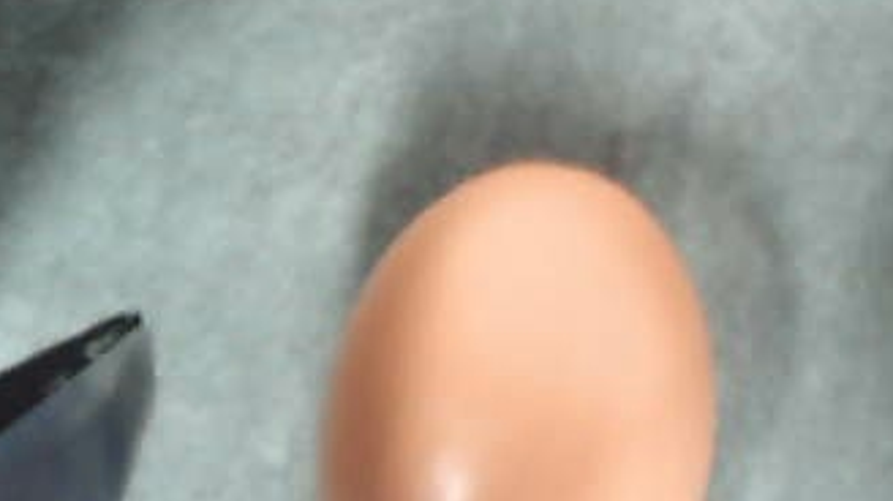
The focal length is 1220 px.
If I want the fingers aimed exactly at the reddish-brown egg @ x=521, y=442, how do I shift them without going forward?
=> left by 0.008 m, down by 0.003 m
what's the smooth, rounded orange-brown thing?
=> an egg
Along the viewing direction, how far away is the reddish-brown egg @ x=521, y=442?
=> 0.124 m
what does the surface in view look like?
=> It's a mottled grey surface with some darker shadowy patches.
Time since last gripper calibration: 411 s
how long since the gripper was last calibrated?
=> 411 s
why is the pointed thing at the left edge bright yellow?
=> it isn't yellow, it's dark
